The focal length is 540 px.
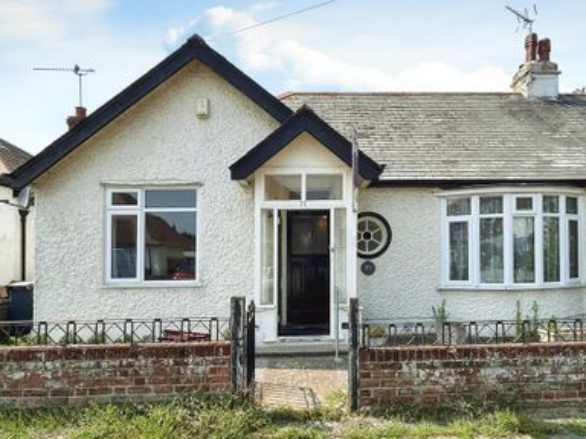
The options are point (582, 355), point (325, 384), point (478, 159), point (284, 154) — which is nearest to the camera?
point (582, 355)

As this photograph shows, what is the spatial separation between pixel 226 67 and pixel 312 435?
7.14 m

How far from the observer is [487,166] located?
38.2 feet

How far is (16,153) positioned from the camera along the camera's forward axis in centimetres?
1673

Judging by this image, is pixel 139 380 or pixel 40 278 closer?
pixel 139 380

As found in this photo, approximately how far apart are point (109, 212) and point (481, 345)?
24.7 feet

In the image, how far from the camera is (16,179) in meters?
10.3

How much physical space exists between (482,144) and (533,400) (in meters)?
7.78

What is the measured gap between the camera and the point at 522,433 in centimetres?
567

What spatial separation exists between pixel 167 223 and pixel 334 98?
719 centimetres

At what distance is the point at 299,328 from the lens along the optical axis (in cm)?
1072

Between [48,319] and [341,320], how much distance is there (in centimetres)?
568

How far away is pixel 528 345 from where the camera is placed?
20.9 ft

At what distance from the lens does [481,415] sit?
239 inches

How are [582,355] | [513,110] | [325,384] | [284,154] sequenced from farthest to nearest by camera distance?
1. [513,110]
2. [284,154]
3. [325,384]
4. [582,355]

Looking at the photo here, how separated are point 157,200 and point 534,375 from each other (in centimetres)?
753

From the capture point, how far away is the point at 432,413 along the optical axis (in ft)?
20.4

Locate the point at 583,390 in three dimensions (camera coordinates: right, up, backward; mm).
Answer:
(3522, -2077, -6326)

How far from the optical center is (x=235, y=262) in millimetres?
10603

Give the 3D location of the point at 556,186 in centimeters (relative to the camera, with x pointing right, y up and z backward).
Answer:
(562, 70, -1115)

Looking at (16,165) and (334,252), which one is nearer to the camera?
(334,252)

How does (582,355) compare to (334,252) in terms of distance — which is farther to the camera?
(334,252)

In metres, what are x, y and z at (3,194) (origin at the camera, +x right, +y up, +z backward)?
(-7.40, 0.65, -14.22)
